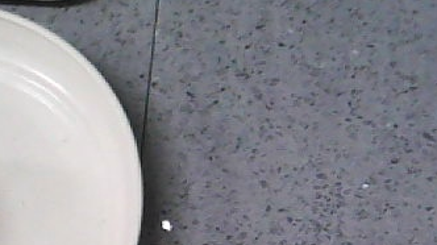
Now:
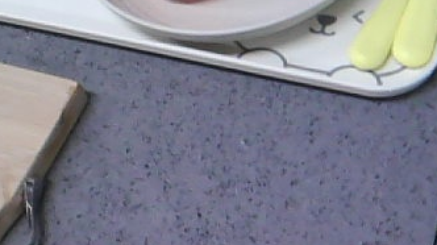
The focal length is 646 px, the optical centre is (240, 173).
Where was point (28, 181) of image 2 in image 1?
out of view
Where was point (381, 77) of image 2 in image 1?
out of view
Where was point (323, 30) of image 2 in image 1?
out of view
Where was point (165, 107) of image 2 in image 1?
out of view
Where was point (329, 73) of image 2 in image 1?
out of view
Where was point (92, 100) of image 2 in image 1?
out of view
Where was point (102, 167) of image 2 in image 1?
out of view
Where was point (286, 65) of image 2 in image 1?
out of view
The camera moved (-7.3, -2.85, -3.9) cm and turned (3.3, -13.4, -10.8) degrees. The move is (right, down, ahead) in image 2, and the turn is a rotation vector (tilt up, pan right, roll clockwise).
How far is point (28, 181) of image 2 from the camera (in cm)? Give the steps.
Match in image 1: out of view, so can't triangulate
Depth by eye ≈ 35.2 cm
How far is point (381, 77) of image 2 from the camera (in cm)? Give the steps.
Match in image 1: out of view, so can't triangulate
Depth by eye ≈ 36.8 cm
